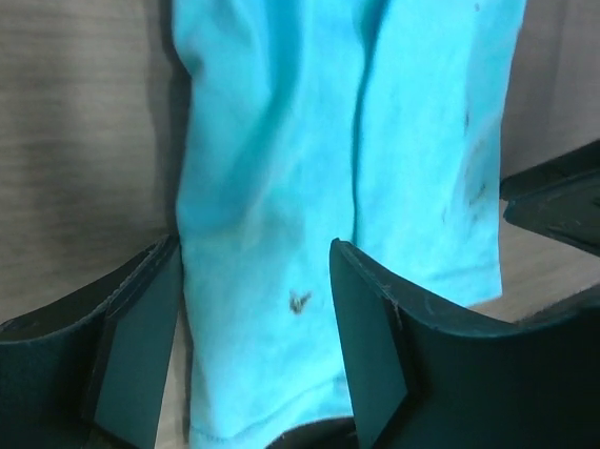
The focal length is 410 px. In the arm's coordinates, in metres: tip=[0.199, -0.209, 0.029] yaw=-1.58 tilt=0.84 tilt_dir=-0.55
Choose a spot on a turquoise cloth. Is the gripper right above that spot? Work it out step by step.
Turquoise cloth: pixel (345, 64)
Where the gripper would land: (235, 239)
Gap right in the image ≈ 0.047 m
Gap up in the image ≈ 0.067 m
Image right, in the arm's axes = (cos(yaw), sin(yaw)) = (cos(-1.58), sin(-1.58)) = (-0.009, -1.000)
Image up, in the arm's axes = (-sin(yaw), cos(yaw)) = (1.000, -0.009)
Move = gap right × image right + gap up × image up = 0.047 × (-0.009, -1.000) + 0.067 × (1.000, -0.009) = (0.067, -0.048) m
Goal = tip + move = (0.199, -0.209) + (0.067, -0.048) = (0.266, -0.257) m
Length of the move = √(0.067² + (-0.048)²) = 0.082 m
Lined up (within 0.02 m)? 0.082 ≥ 0.02, so no
